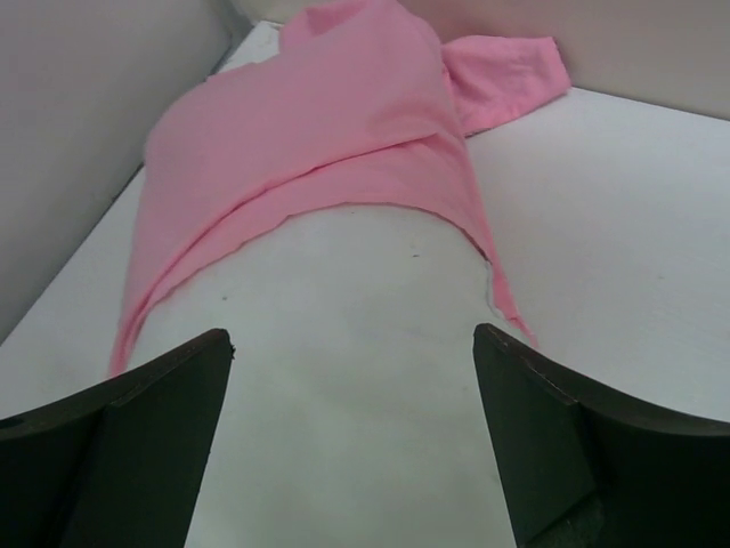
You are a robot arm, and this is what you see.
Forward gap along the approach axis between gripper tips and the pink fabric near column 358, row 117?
21.7 cm.
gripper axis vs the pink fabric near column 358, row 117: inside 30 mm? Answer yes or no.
No.
